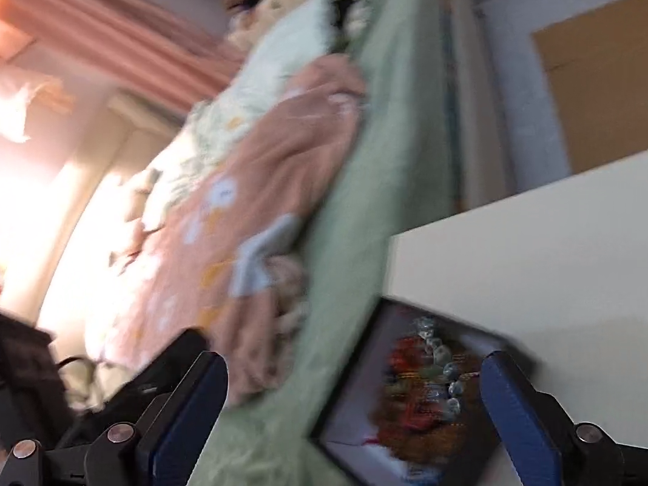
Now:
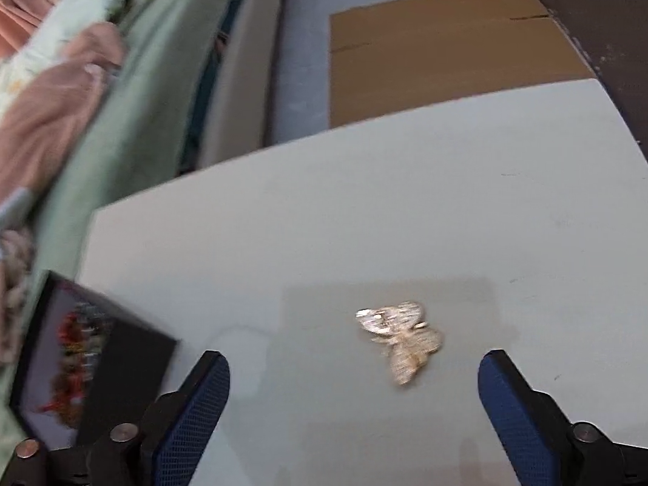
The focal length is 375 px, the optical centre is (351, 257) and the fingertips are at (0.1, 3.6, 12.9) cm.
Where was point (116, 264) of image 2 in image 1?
[431, 289]
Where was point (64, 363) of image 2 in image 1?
[387, 390]
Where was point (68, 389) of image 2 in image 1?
[398, 419]
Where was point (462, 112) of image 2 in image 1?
out of view
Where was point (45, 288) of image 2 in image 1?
[375, 310]
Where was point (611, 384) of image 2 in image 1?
out of view
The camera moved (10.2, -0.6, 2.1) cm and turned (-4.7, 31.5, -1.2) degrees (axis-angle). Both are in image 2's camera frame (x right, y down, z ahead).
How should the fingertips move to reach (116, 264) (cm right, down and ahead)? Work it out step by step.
Match in image 1: (431, 289)
Lens distortion: too large to triangulate
Estimated depth ≈ 26.4 cm
Right of the camera ≈ -19.3 cm
Down from the camera ≈ 0.6 cm
Offset = (right, down, depth) - fingertips = (-19.3, 0.6, 26.4) - (0.1, 3.6, 12.9) = (-19.4, -3.0, 13.5) cm
Between the fingers? no
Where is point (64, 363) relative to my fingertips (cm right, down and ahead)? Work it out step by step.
Match in image 1: (387, 390)
Lens distortion: too large to triangulate
Estimated depth ≈ 21.2 cm
Right of the camera ≈ -21.7 cm
Down from the camera ≈ 8.0 cm
Offset = (right, down, depth) - fingertips = (-21.7, 8.0, 21.2) - (0.1, 3.6, 12.9) = (-21.8, 4.4, 8.3) cm
Between the fingers? no
